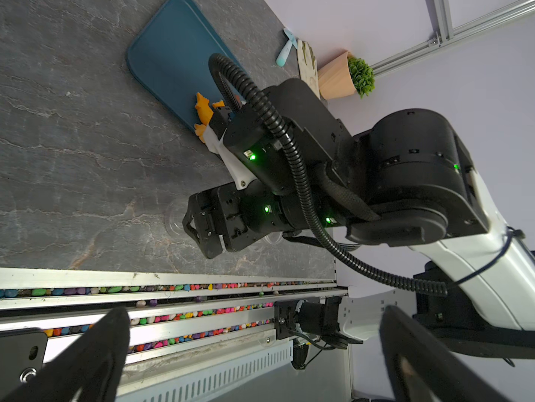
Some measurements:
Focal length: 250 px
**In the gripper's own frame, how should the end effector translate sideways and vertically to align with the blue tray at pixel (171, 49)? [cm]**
Go 13.1 cm left and 7.7 cm up.

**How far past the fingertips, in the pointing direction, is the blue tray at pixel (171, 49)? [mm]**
It's 420 mm.

